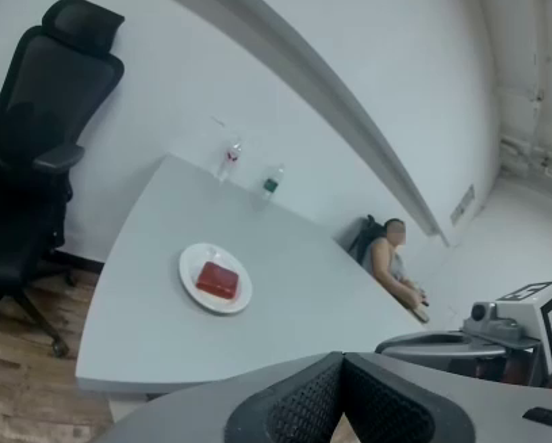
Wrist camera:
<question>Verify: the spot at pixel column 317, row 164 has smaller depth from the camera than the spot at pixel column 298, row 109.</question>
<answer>no</answer>
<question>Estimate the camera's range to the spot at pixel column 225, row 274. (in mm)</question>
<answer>342 mm</answer>
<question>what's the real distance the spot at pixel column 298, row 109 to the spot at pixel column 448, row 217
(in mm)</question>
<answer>2135 mm</answer>
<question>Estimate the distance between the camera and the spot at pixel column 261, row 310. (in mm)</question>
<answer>333 mm</answer>
